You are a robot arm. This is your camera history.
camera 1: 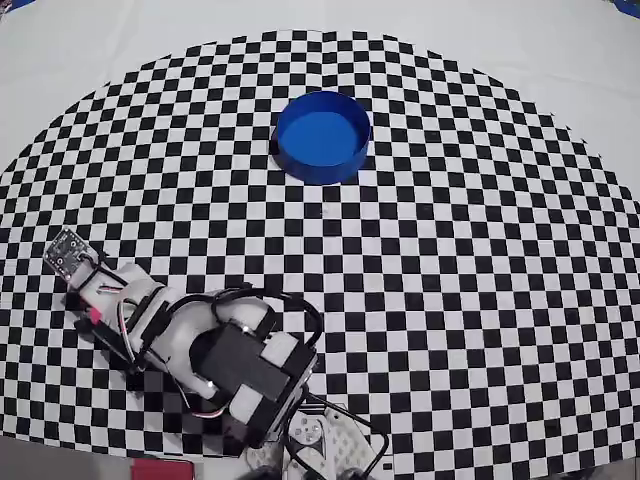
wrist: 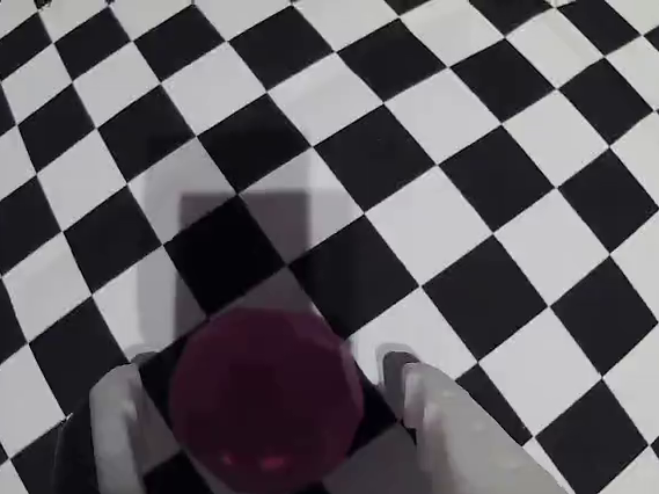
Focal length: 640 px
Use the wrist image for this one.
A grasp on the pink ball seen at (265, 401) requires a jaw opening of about 0.032 meters.
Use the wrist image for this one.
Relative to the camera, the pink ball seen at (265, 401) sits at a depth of 0.099 meters.
